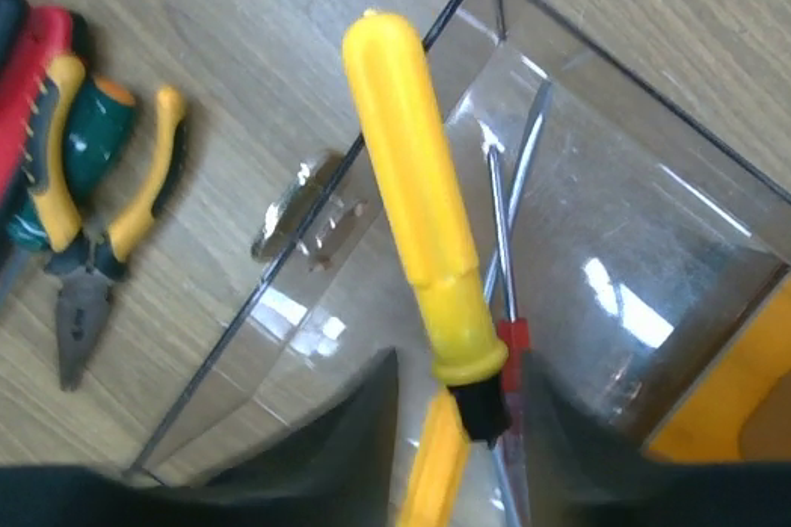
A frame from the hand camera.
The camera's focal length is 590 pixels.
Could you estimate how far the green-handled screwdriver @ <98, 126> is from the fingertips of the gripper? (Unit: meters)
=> 0.211
